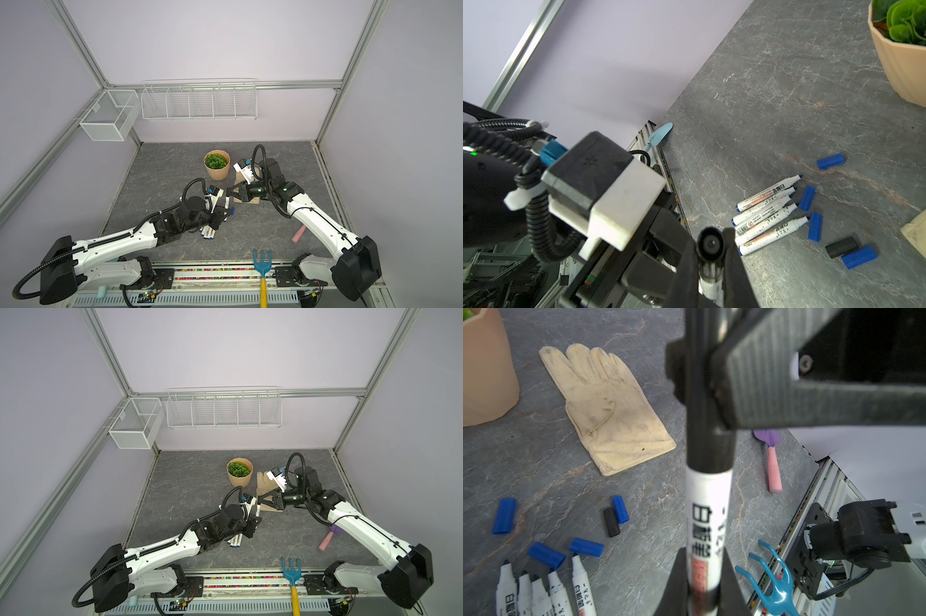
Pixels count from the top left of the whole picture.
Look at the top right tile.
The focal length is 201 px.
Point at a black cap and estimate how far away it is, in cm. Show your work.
Pixel: (841, 247)
Endpoints: (828, 253), (856, 242)
Span in pixels = sqrt((856 - 828)**2 + (253 - 242)**2) = 30 px
Real span ~ 3.5 cm
Depth = focal length * real span / span in pixels = 201 * 3.5 / 30 = 23.4 cm
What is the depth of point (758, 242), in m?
0.31
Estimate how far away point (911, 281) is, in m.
0.21
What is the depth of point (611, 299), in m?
0.13
